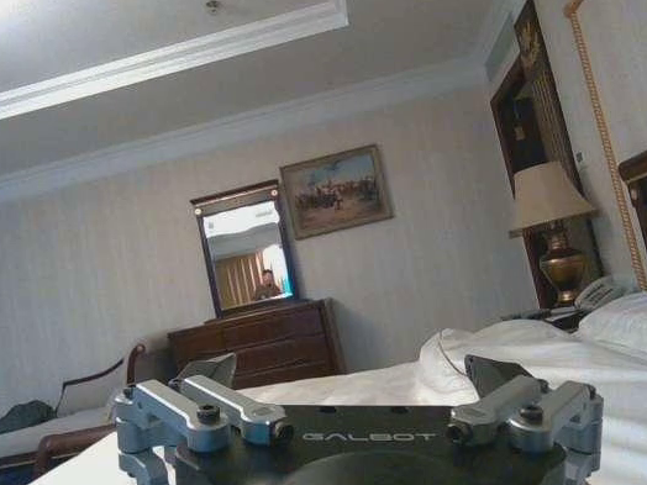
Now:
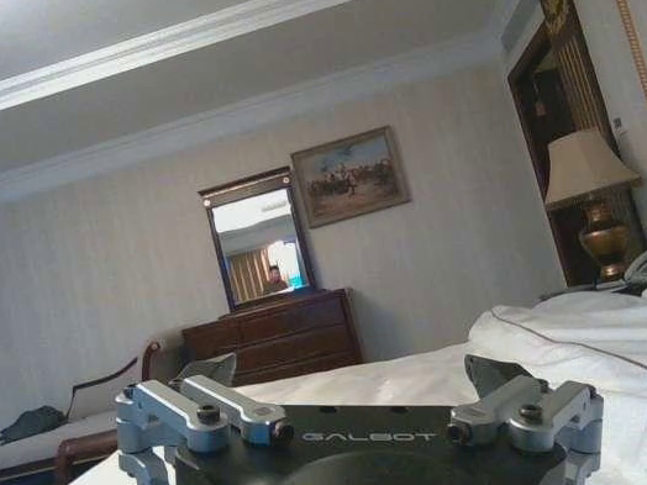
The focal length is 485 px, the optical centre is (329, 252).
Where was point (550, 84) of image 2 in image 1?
[529, 111]
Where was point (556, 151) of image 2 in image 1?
[519, 181]
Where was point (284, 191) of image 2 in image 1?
[272, 204]
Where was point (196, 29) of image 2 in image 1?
[190, 49]
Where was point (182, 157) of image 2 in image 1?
[175, 166]
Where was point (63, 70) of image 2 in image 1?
[63, 84]
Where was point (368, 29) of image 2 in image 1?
[355, 52]
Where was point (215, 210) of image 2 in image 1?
[205, 219]
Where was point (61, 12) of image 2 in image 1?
[61, 33]
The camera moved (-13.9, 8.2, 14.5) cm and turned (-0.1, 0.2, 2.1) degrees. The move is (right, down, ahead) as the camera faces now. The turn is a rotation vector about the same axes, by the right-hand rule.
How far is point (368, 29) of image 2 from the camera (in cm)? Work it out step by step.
In image 1: (355, 52)
Lens distortion: small
Without the rotation = (355, 52) rotated by (0.1, -0.2, -2.1) degrees = (346, 50)
Shift in x = 346 - 368 = -22 px
Pixels from centre = 346 - 329 = 17 px
Depth = (focal length * move right - pixels from centre * move ahead) / shift = (485 * (-13.9) - 17 * 14.5) / (-22) = (-6741.5 - 246.5) / (-22) = -6988 / (-22) = 317.6 cm
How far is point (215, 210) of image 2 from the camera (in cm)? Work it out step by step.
In image 1: (205, 219)
Lens distortion: small
Without the rotation = (205, 219) rotated by (0.1, -0.2, -2.1) degrees = (202, 223)
Shift in x = 202 - 215 = -13 px
Pixels from centre = 202 - 329 = -127 px
Depth = (focal length * move right - pixels from centre * move ahead) / shift = (485 * (-13.9) - (-127) * 14.5) / (-13) = (-6741.5 - (-1841.5)) / (-13) = -4900 / (-13) = 376.9 cm
